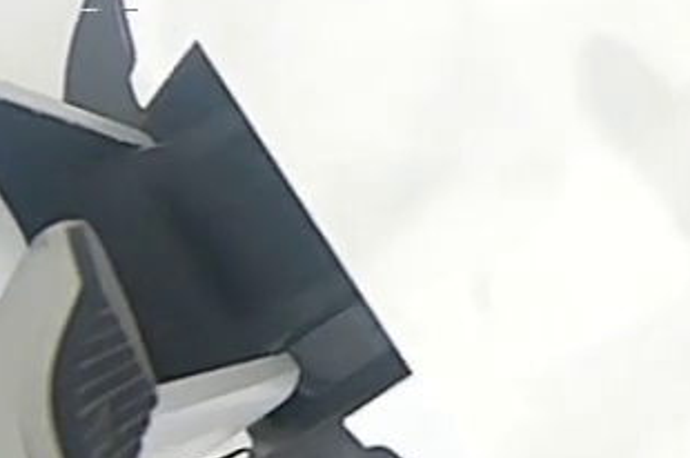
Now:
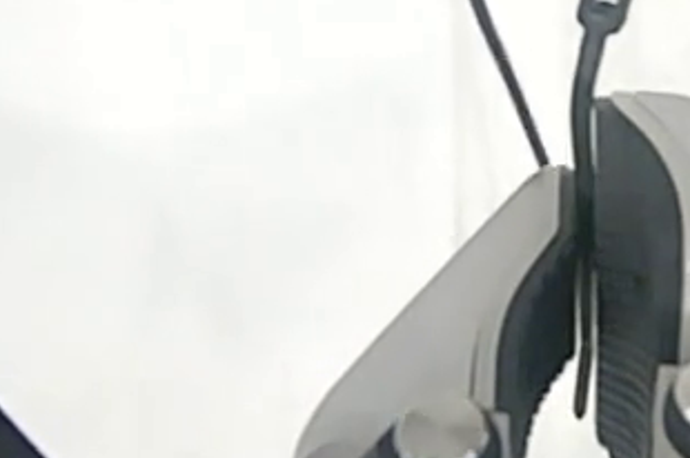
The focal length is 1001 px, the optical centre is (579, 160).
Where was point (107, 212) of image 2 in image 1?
[455, 46]
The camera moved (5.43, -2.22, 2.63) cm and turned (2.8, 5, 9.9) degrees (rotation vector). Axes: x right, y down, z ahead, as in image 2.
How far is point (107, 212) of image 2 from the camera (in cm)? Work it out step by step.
Same point in image 1: (455, 46)
Lens distortion: small
Without the rotation = (455, 46) rotated by (-2.8, -5, -9.9) degrees = (352, 125)
Parallax in x = 352 - 107 = 245 px
Pixels from centre = 352 - 579 = -227 px
Depth = (focal length * move right - pixels from centre * move ahead) / parallax = (1001 * 5.43 - (-227) * 2.63) / 245 = (5435.43 - (-597.01)) / 245 = 6032.44 / 245 = 24.6 cm
